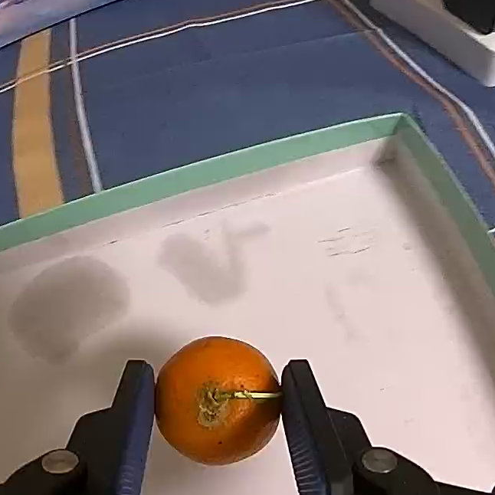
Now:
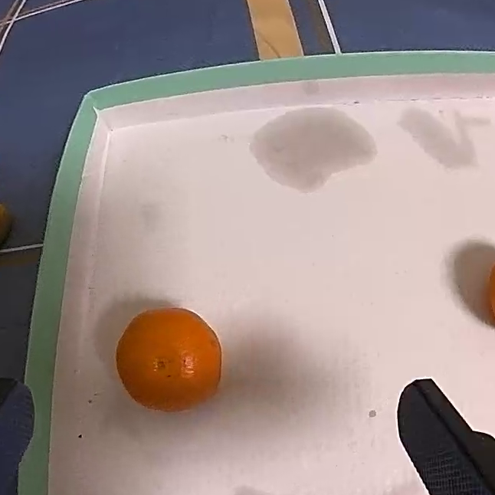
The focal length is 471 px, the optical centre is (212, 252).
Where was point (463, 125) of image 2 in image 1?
[234, 242]
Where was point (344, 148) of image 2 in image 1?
[96, 304]
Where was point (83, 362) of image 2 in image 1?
out of view
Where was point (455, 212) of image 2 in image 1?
hidden
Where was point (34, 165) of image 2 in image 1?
out of view
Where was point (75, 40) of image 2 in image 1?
out of view
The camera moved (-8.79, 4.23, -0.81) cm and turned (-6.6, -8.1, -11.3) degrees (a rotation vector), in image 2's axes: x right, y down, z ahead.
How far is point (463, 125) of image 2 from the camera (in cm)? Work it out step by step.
Match in image 1: (234, 242)
Lens distortion: too large to triangulate
Depth ~ 21.3 cm
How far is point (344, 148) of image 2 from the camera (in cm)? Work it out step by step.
Match in image 1: (96, 304)
Lens distortion: too large to triangulate
Depth ~ 22.0 cm
